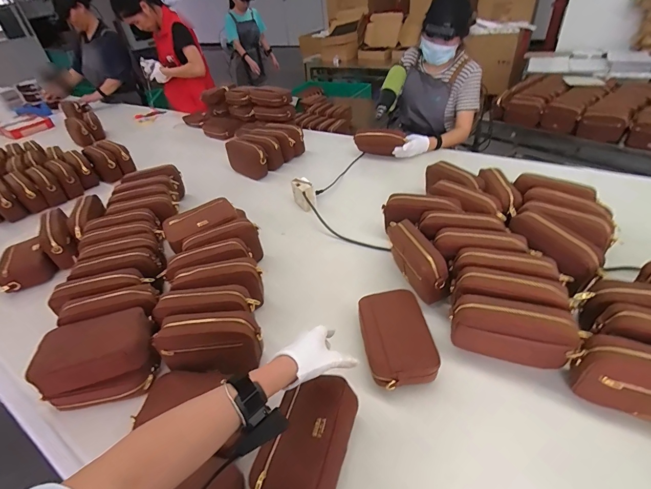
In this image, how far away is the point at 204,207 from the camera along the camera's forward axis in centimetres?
93.5

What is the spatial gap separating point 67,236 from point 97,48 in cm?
165.3

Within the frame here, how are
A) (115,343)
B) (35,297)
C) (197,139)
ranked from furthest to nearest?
(197,139), (35,297), (115,343)

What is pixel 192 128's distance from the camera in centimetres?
176.4

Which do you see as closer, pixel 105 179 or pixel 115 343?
pixel 115 343

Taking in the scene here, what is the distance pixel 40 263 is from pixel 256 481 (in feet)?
2.800

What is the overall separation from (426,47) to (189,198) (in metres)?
1.053

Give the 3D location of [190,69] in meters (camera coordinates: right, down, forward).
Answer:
(-0.705, -0.911, 1.778)

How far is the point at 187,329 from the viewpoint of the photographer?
626 mm

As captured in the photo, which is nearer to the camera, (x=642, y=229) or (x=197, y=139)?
(x=642, y=229)

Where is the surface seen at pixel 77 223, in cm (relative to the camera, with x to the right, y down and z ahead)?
(-68.2, -5.7, 93.3)

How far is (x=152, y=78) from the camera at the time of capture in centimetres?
194.3

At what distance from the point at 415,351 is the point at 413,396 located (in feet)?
0.362

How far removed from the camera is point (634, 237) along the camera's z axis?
39.91 inches

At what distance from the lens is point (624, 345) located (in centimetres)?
50.7

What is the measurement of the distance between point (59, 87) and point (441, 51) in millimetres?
2267

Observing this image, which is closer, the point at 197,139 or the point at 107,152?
the point at 107,152

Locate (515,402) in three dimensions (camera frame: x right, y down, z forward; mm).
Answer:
(337, 279, 603)

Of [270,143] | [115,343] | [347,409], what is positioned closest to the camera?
[347,409]

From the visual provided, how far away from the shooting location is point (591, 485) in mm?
488

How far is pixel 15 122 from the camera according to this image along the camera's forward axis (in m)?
1.882

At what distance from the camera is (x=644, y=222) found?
1005 millimetres

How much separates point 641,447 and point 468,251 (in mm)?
386
